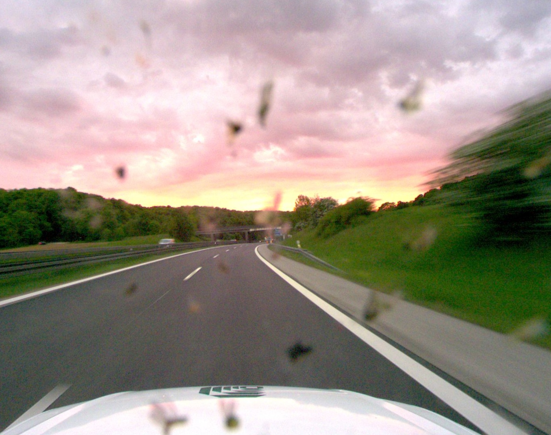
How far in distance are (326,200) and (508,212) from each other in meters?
60.9

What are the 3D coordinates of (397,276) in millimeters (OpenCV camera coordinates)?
(3409, 1717, 11826)

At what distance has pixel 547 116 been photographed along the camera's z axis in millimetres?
13194

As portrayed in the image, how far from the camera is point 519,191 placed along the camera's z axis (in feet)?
44.1

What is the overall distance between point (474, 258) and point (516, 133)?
13.2 ft

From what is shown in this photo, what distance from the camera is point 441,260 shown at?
14703 millimetres

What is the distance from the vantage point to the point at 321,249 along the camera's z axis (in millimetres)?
33819

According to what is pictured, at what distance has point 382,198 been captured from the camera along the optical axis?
42656 millimetres

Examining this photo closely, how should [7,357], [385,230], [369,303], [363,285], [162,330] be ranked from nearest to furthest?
[7,357] < [162,330] < [369,303] < [363,285] < [385,230]

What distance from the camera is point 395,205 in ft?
120

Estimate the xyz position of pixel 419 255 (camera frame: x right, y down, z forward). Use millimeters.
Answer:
(5284, 1481, 15699)

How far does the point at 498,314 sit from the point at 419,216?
20.8m

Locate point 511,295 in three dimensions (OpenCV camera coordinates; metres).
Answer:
(4.45, 1.51, 8.18)

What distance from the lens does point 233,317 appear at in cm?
762

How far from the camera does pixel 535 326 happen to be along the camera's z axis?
6602 mm

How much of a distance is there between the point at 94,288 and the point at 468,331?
32.9 ft

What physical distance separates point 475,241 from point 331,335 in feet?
39.4

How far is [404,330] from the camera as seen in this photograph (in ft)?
21.7

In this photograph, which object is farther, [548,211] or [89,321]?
[548,211]

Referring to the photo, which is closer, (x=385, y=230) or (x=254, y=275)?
(x=254, y=275)

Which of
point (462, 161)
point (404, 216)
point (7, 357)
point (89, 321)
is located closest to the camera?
point (7, 357)

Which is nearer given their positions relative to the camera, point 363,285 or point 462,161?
point 363,285

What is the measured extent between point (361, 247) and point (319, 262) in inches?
221
